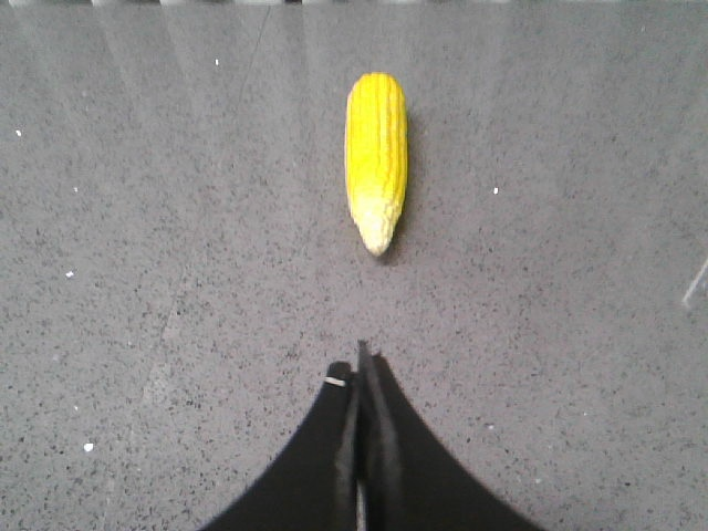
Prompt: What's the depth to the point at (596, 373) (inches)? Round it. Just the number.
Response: 13

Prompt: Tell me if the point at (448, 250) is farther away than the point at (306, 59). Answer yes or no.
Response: No.

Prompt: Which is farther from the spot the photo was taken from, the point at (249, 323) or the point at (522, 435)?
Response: point at (249, 323)

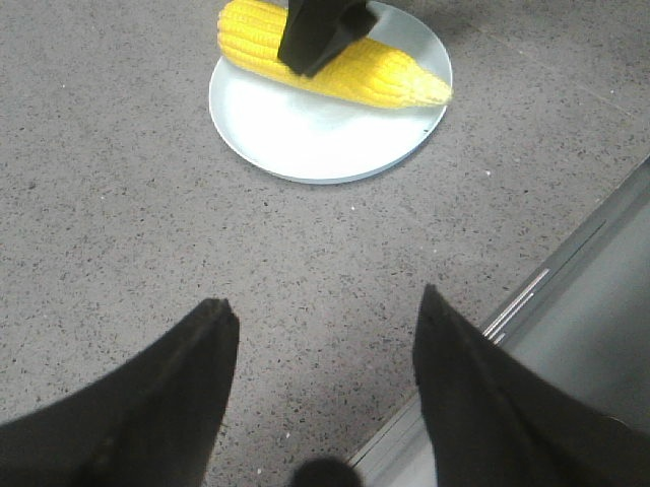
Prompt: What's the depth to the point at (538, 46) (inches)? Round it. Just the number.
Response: 16

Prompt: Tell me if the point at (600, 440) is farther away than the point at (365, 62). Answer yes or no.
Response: No.

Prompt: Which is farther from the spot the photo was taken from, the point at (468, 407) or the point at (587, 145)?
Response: point at (587, 145)

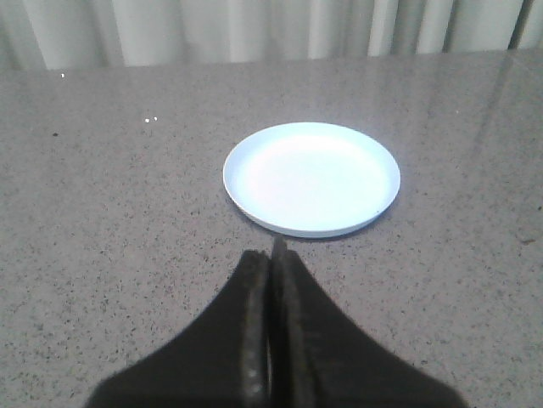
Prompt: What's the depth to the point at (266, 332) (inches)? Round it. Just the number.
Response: 3

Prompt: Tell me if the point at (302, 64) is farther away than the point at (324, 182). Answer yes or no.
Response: Yes.

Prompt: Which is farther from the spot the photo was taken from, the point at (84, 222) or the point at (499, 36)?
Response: point at (499, 36)

